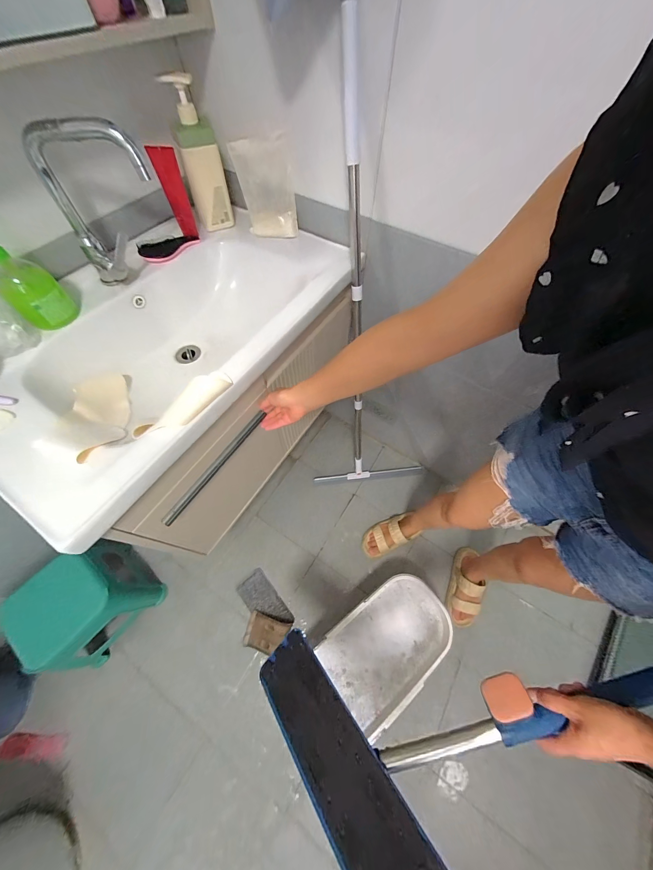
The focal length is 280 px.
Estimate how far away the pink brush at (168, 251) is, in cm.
65.3
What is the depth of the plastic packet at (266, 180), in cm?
64.9
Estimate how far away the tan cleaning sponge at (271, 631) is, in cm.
92.8
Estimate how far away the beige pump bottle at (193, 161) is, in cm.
61.9
